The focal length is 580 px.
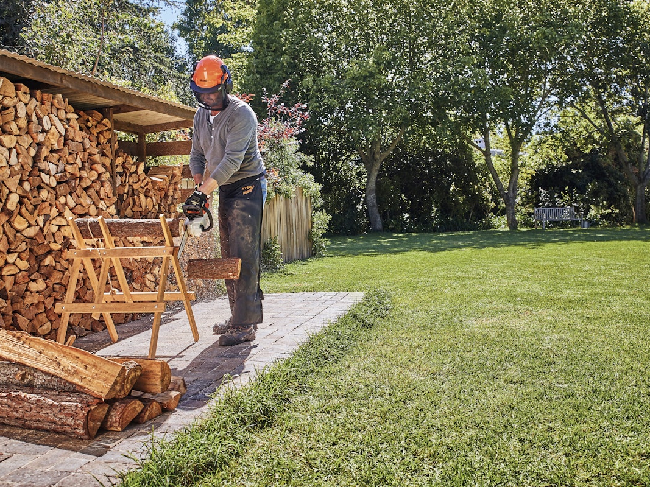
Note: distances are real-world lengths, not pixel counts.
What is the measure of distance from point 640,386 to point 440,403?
3.79ft

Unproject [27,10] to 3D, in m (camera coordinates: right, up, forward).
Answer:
(-6.23, 4.88, 12.22)

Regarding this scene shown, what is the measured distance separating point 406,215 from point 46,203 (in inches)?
714

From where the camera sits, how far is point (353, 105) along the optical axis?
64.6 ft

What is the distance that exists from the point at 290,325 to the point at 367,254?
7216 millimetres

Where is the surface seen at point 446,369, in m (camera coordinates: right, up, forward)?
(0.76, -0.79, 3.67)

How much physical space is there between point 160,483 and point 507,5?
71.5 ft

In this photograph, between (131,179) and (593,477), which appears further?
(131,179)

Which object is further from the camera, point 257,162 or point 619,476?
point 257,162

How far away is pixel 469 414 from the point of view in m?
2.91

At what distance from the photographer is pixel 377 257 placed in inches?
453

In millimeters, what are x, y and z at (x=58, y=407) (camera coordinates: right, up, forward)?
(-1235, -760, 2699)

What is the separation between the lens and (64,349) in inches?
116

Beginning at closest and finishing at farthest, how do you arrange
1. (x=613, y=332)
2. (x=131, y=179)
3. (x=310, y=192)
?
(x=613, y=332), (x=131, y=179), (x=310, y=192)

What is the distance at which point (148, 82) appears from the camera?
14227 millimetres

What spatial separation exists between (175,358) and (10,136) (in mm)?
2064

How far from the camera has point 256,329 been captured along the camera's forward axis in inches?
188

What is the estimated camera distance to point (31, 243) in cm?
454

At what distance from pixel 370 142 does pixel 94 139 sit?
637 inches

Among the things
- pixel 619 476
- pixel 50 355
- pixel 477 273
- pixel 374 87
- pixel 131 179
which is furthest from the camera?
pixel 374 87

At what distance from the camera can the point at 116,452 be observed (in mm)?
2518

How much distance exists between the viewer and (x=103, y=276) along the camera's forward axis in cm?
431

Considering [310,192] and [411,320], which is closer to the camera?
[411,320]
